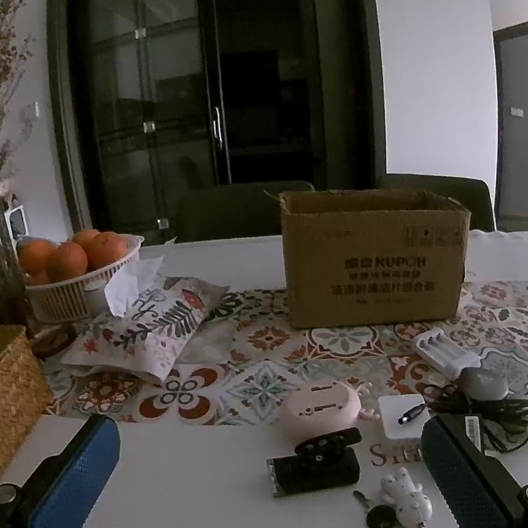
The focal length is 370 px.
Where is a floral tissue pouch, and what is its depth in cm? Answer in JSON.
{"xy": [143, 342], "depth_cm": 37.2}
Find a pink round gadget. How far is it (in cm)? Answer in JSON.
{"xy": [315, 409], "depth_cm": 29.6}
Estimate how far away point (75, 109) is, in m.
1.457
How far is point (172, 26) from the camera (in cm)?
129.1
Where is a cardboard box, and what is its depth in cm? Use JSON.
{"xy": [365, 256], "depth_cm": 40.9}
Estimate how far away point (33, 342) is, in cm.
44.1
